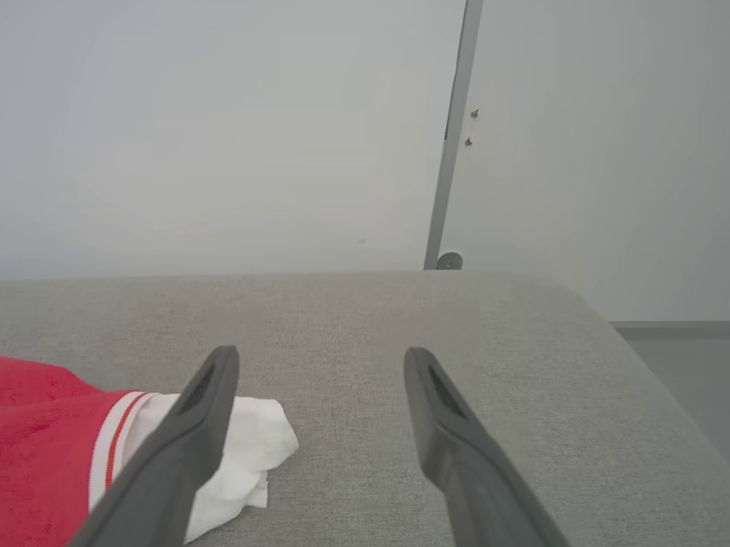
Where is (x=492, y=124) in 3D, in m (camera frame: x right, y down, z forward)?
(0.181, -0.213, 0.628)

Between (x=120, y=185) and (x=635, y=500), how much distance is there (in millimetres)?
626

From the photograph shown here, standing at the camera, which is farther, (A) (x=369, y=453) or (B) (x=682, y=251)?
(B) (x=682, y=251)

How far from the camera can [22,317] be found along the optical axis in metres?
0.363

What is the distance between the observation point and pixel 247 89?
0.501 meters

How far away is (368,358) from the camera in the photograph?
1.136 ft

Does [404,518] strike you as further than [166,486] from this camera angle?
Yes

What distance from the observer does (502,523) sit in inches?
2.55

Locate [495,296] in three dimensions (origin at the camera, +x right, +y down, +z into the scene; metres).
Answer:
(0.135, 0.025, 0.453)

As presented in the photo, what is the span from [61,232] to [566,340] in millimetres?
657

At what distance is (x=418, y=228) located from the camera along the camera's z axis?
63.9cm

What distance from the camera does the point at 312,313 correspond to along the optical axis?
15.50 inches

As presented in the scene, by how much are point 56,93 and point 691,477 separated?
70.3 centimetres

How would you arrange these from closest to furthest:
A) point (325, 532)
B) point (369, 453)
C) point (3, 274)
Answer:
point (325, 532) < point (369, 453) < point (3, 274)

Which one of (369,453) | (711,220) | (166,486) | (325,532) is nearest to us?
(166,486)

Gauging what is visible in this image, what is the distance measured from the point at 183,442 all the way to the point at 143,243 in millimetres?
601

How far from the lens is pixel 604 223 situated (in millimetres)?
746

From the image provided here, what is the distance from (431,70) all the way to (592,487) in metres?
0.457

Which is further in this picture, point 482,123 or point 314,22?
point 482,123

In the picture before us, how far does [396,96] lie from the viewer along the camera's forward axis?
53.2 cm

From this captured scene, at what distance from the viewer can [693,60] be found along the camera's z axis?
60.6cm

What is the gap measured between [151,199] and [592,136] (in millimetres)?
645

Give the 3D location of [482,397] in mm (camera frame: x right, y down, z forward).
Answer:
(87, 93, 323)
